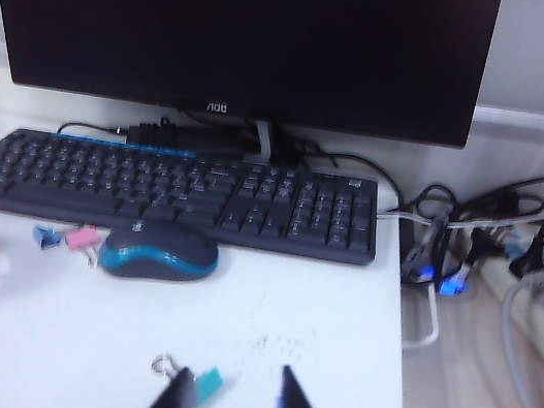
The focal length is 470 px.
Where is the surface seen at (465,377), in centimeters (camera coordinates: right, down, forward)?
(16.2, 14.6, 39.7)

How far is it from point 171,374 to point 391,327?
0.166 meters

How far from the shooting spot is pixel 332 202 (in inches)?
19.03

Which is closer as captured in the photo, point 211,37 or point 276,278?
point 276,278

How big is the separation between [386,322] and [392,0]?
0.295m

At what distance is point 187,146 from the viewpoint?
0.597 m

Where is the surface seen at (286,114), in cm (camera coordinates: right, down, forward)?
(1.6, -10.0, 51.8)

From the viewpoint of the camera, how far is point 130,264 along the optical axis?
0.380 m

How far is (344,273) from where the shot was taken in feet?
1.380

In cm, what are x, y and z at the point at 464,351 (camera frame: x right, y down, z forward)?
(17.3, 13.3, 42.4)

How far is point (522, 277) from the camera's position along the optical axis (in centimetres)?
46.3

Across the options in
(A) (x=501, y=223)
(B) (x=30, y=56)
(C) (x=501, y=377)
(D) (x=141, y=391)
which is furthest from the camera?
(B) (x=30, y=56)

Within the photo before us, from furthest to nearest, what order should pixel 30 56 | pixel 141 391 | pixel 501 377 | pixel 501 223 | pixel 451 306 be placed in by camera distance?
pixel 30 56 > pixel 501 223 > pixel 451 306 > pixel 501 377 > pixel 141 391

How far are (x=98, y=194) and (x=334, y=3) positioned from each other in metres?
0.298

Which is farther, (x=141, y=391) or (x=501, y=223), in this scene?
(x=501, y=223)

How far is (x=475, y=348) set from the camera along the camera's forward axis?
42.8cm

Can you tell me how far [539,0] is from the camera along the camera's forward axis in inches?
20.18

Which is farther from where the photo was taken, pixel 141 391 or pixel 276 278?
pixel 276 278

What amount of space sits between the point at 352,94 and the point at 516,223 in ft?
0.862

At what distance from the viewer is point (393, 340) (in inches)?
13.81

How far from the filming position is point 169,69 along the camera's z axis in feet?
1.737

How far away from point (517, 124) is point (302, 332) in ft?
1.300

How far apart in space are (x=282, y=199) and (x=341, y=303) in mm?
138
